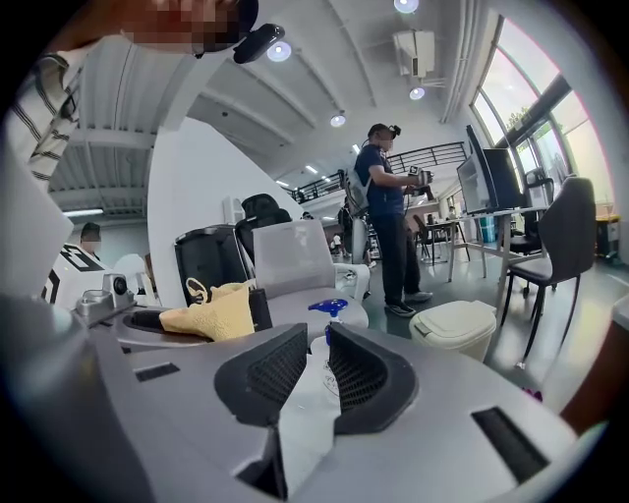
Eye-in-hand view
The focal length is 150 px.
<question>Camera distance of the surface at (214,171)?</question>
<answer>228.3 centimeters</answer>
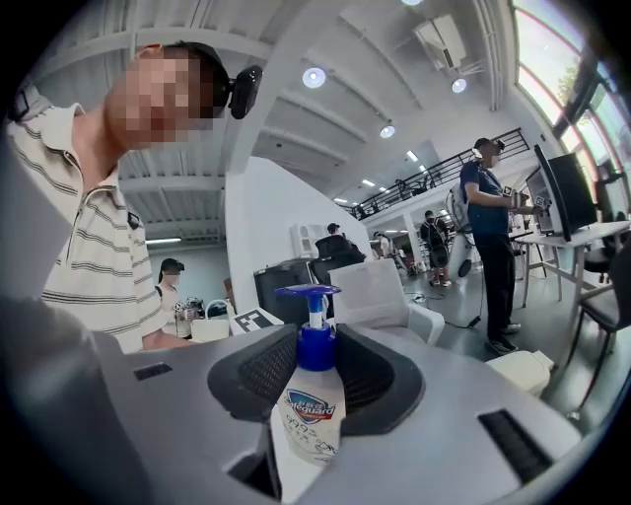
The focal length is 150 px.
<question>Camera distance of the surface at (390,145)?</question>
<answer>489.6 centimeters</answer>
